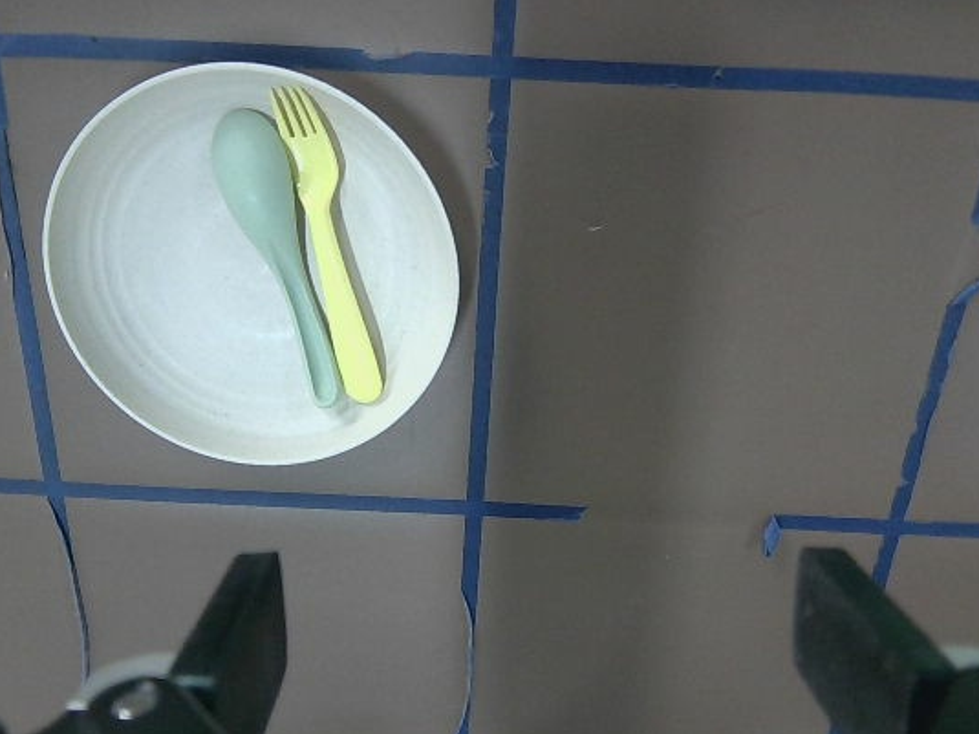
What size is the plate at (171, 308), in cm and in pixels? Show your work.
Real span ≈ 19.9 cm
Edges: (99, 112), (402, 415)
Span in the image = √((402 − 99)² + (415 − 112)²) = 429 px
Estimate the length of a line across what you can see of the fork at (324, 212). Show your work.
Real span ≈ 15.7 cm
Edges: (293, 87), (372, 401)
Span in the image = √((372 − 293)² + (401 − 87)²) = 324 px
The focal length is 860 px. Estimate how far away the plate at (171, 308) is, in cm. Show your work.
Distance = focal length × real span ÷ span in the image = 860 × 19.9 ÷ 429 = 39.9 cm
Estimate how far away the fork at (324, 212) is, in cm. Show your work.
Distance = focal length × real span ÷ span in the image = 860 × 15.7 ÷ 324 = 41.7 cm
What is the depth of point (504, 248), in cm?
43.1
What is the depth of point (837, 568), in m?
0.132
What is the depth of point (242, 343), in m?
0.448
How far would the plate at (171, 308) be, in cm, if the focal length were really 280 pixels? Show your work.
Distance = focal length × real span ÷ span in the image = 280 × 19.9 ÷ 429 = 13.0 cm
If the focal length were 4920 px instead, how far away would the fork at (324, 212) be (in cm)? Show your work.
Distance = focal length × real span ÷ span in the image = 4920 × 15.7 ÷ 324 = 238.4 cm
